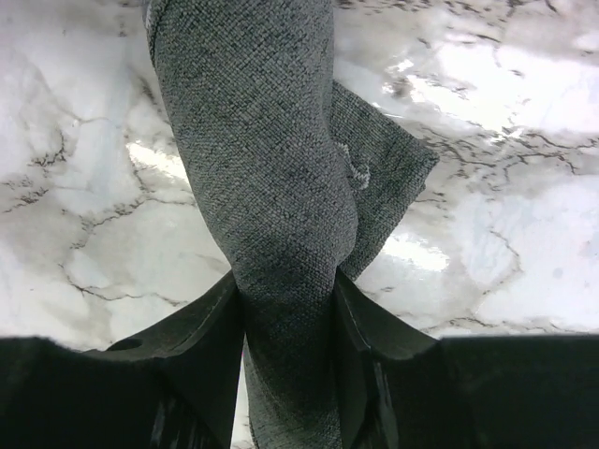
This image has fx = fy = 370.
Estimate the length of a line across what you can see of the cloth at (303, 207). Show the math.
Physical span ~ 7.8 cm
Edges: (212, 232), (426, 175)
Span in the image = sqrt((426 - 212)**2 + (232 - 175)**2) = 221 px
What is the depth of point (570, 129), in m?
0.130
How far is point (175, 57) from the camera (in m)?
0.099
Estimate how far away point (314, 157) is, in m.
0.105
